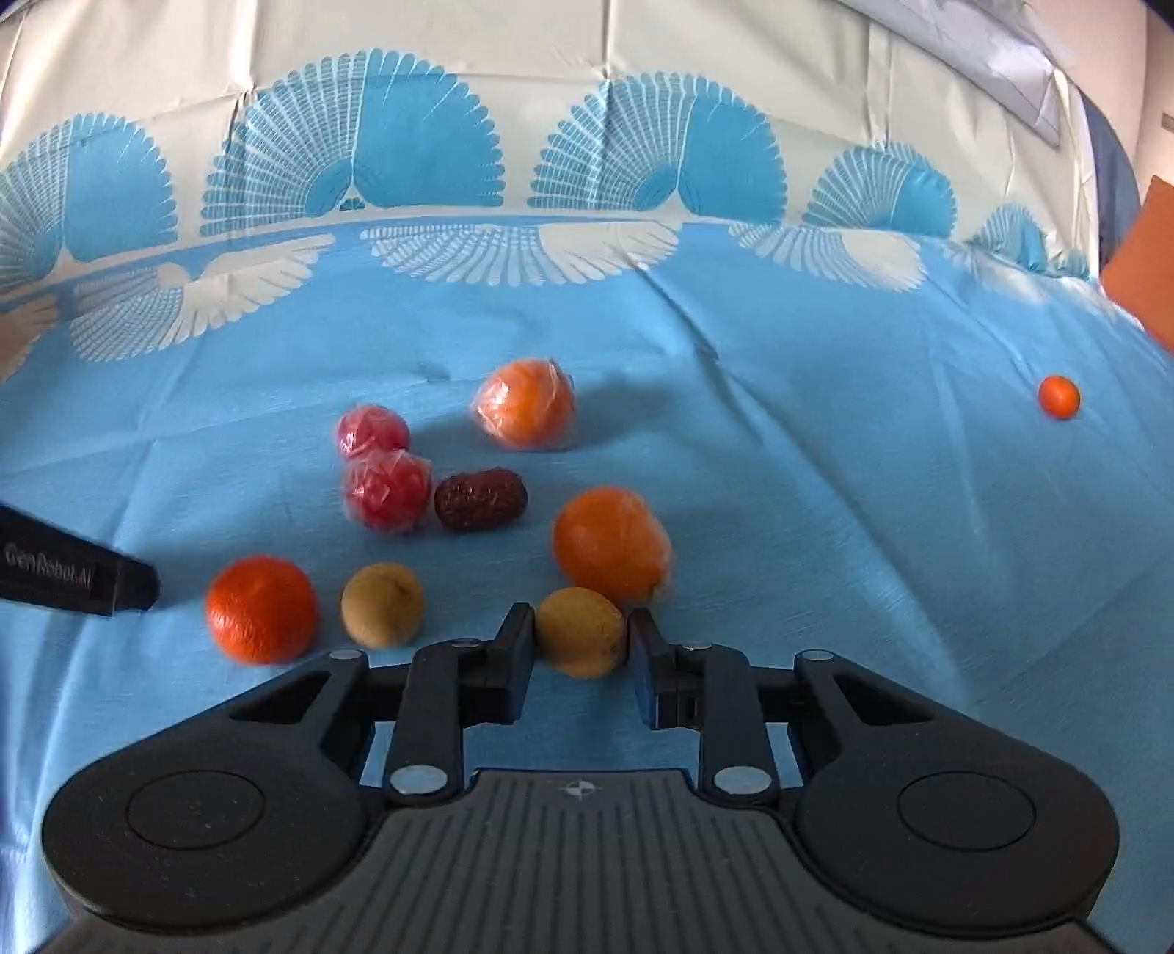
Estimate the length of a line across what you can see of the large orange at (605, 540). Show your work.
True size ≈ 4.0 cm
Edge pixels: (557, 515), (669, 573)
Apparent size = sqrt((669 - 557)^2 + (573 - 515)^2) = 126 px
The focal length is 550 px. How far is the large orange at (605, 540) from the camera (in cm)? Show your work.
Distance = focal length * true size / apparent size = 550 * 4.0 / 126 = 17.5 cm
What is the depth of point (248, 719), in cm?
6.8
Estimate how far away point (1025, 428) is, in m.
0.28
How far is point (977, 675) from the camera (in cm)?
15.0
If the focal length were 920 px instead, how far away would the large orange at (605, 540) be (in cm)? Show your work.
Distance = focal length * true size / apparent size = 920 * 4.0 / 126 = 29.2 cm
